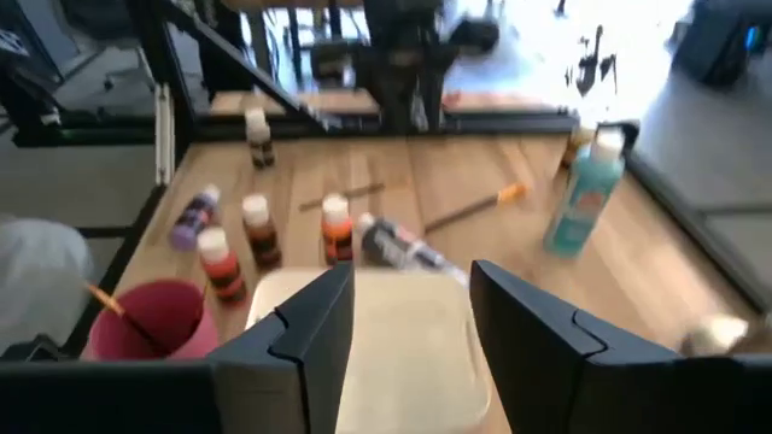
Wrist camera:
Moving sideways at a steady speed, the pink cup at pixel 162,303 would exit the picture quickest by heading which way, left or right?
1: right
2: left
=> 2
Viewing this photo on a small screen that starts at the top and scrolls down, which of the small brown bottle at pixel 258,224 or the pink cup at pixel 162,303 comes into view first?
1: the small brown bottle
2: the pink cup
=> 1
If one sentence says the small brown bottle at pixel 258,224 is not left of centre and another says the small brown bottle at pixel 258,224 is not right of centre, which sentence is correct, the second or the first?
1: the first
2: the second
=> 2
